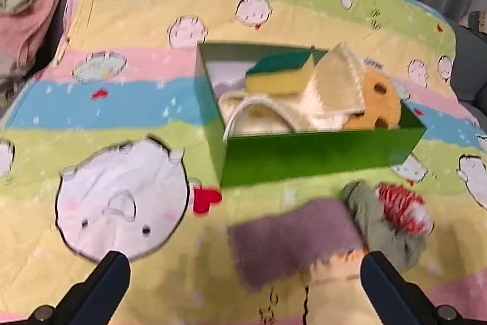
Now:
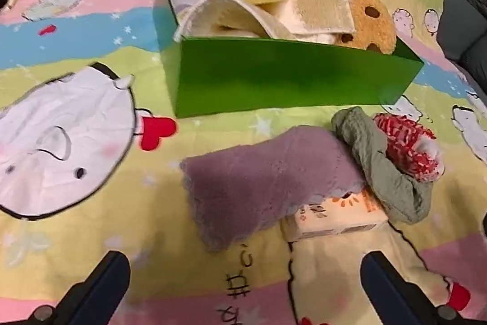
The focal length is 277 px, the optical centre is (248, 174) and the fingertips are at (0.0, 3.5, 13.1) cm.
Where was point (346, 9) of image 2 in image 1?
[357, 90]
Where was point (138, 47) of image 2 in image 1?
[184, 121]
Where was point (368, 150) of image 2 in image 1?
[366, 220]
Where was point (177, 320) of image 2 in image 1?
out of view
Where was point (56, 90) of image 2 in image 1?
[118, 158]
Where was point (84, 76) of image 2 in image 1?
[141, 148]
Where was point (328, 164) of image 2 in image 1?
[336, 230]
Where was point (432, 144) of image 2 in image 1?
[420, 210]
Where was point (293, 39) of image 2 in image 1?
[312, 129]
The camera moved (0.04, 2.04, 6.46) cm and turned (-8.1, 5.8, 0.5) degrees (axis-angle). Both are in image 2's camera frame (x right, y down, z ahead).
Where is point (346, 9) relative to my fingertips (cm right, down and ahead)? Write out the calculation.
Match in image 1: (357, 90)
Lens distortion: too large to triangulate
Depth by eye ≈ 22.1 cm
Right of the camera ≈ 9.4 cm
Down from the camera ≈ -15.9 cm
From the fingertips = (right, down, depth) − fingertips = (9.4, -15.9, 22.1) − (0.0, 3.5, 13.1) = (9.4, -19.4, 9.0) cm
If I closed now, would that point be between the fingertips? no
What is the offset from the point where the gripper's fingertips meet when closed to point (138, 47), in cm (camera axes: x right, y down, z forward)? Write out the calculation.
Match in image 1: (184, 121)
Lens distortion: too large to triangulate
Depth by eye ≈ 25.4 cm
Right of the camera ≈ -11.7 cm
Down from the camera ≈ -13.4 cm
From the fingertips = (right, down, depth) − fingertips = (-11.7, -13.4, 25.4) − (0.0, 3.5, 13.1) = (-11.7, -16.9, 12.3) cm
If I closed now, would that point be between the fingertips? no
